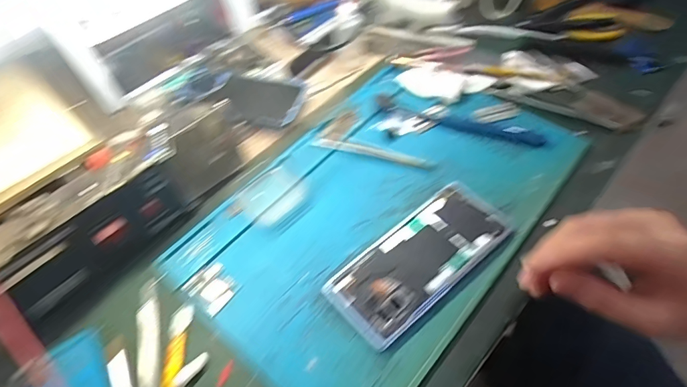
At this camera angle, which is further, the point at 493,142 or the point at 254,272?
the point at 493,142

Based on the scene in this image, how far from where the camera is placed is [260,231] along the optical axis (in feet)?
1.293

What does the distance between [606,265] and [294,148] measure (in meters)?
0.309

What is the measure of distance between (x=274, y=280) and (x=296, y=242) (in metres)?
0.042

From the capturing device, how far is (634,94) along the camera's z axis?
1.503ft

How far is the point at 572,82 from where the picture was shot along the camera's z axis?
475 millimetres

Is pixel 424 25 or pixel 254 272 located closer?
pixel 254 272

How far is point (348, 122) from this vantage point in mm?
471

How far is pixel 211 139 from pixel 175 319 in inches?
6.75

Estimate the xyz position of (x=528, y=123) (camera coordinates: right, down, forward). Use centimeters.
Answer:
(19.4, -7.3, 43.7)

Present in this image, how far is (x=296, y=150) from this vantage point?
45.6 centimetres

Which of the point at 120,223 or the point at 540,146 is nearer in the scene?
the point at 120,223

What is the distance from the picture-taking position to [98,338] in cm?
34.7

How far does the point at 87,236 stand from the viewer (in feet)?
1.121

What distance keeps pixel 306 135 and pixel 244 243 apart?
0.144 m

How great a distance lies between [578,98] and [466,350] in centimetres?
30.4

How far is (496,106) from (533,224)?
15.1cm

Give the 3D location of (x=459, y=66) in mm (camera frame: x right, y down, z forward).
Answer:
(138, -151, 495)

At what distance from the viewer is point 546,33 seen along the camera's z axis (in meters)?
0.504

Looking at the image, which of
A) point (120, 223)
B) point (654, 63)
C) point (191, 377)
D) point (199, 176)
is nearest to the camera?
point (191, 377)

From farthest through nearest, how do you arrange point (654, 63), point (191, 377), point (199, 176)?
point (654, 63), point (199, 176), point (191, 377)

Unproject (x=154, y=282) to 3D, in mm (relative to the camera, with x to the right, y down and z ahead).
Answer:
(-170, 80, 375)

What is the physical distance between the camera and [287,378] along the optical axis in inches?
12.48
